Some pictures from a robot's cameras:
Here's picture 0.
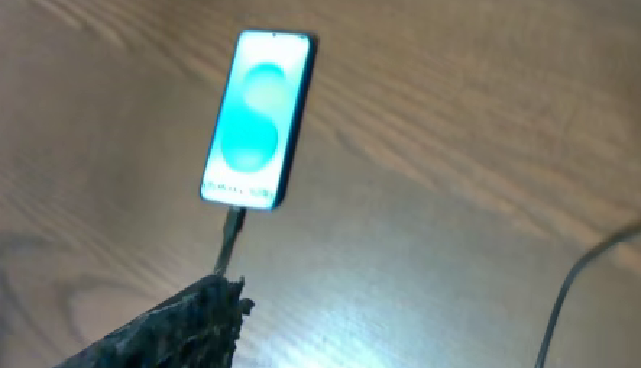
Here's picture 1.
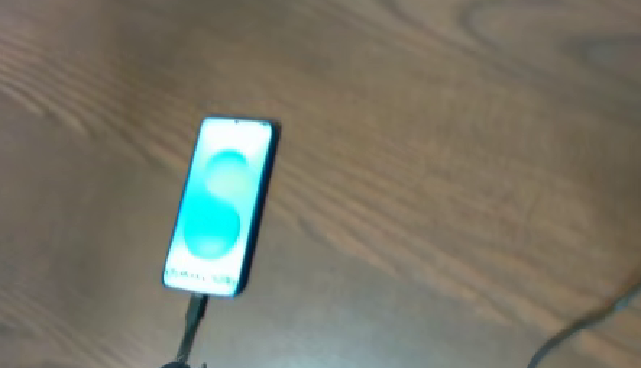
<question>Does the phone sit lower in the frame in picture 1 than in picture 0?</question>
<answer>Yes</answer>
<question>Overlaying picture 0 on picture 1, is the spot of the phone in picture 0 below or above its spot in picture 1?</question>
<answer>Above</answer>
